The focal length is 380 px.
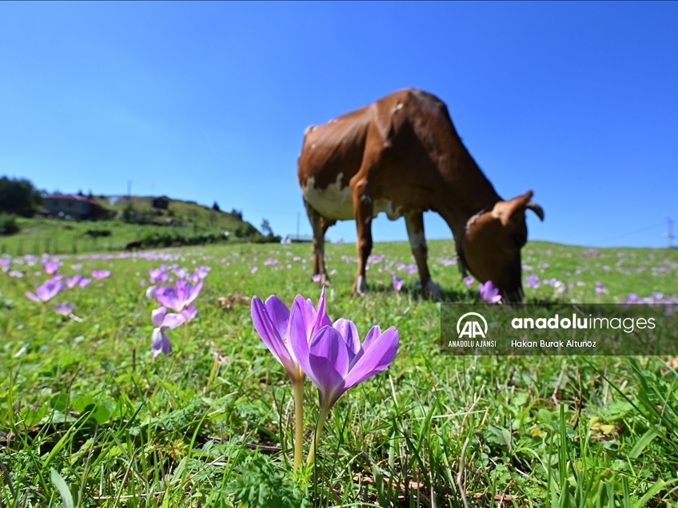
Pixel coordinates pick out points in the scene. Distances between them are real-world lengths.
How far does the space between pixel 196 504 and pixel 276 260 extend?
7625mm

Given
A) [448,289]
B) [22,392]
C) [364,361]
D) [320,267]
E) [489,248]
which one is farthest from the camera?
[320,267]

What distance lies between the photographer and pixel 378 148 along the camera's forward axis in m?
5.22

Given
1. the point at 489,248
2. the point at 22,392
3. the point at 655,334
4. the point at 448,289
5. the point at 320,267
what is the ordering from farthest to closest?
the point at 320,267 > the point at 448,289 > the point at 489,248 > the point at 655,334 > the point at 22,392

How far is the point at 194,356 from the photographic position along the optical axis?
2.16 meters

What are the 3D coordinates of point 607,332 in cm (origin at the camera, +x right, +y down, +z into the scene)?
(189, 55, 268)

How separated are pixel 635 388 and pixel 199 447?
174cm

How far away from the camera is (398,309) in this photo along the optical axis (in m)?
3.39

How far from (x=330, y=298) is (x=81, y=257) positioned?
13.0 metres

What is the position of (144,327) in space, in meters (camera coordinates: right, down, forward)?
(-1.64, 0.62, 3.19)

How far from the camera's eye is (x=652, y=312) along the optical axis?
13.0ft

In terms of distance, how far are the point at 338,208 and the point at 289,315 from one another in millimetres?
5846

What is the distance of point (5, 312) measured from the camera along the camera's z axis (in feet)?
14.0

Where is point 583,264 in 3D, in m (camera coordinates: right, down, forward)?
(8.18, 0.36, 12.78)

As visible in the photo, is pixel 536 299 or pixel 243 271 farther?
pixel 243 271

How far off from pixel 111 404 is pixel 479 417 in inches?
53.1

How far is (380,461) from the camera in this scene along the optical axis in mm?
1115

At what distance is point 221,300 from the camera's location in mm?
3361

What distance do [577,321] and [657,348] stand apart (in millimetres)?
821

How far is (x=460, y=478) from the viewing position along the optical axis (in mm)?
1015

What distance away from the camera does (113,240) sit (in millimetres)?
35842

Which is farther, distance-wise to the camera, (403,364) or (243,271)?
(243,271)

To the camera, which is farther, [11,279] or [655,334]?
[11,279]
